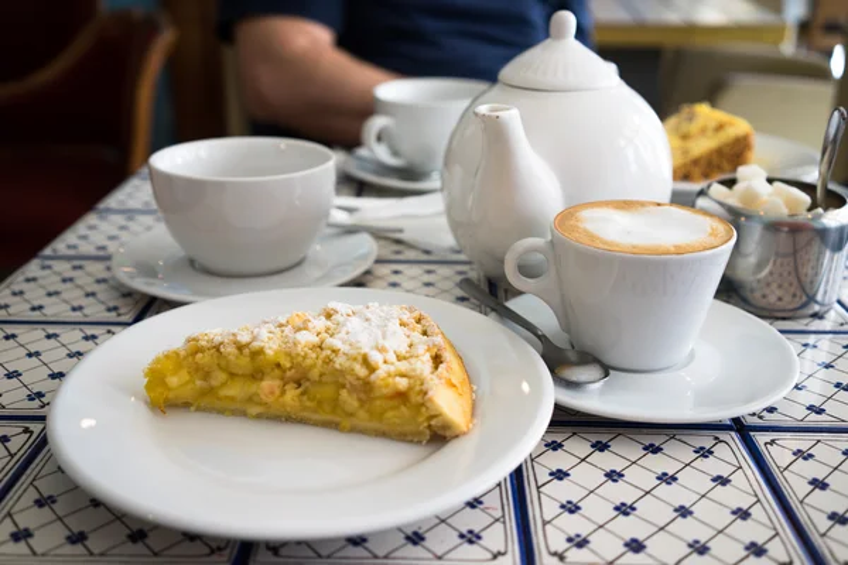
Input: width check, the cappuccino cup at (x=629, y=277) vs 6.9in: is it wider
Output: no
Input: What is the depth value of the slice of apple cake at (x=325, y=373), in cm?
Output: Close to 55.0cm.
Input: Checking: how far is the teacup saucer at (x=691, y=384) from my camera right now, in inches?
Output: It's 23.1in away.
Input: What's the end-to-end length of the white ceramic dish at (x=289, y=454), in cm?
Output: About 20.2cm, I think.
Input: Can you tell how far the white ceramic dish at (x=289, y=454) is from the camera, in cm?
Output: About 52.7cm from the camera.
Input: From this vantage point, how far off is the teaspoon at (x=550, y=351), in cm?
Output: About 59.9cm.
